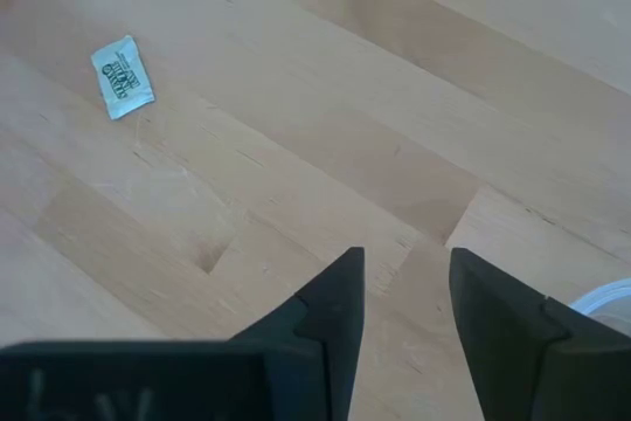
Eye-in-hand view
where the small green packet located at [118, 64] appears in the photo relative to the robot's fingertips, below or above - above
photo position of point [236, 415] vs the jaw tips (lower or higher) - lower
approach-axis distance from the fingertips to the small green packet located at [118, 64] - 20 centimetres
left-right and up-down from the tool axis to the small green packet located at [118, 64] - left by 20 centimetres / up by 6 centimetres
